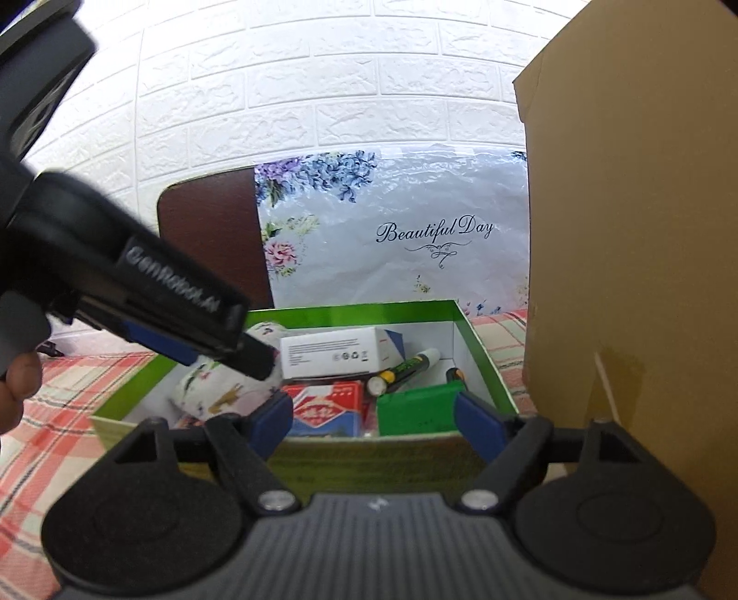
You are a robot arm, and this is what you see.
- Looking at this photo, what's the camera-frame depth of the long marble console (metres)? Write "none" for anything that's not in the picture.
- none
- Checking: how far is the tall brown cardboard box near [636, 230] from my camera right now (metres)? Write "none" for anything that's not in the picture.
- It's about 0.113 m away.
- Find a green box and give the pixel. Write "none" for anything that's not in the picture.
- [415, 410]
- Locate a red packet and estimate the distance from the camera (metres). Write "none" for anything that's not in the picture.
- [327, 406], 0.225 m
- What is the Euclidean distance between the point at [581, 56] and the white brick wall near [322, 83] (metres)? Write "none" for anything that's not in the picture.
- 0.403 m
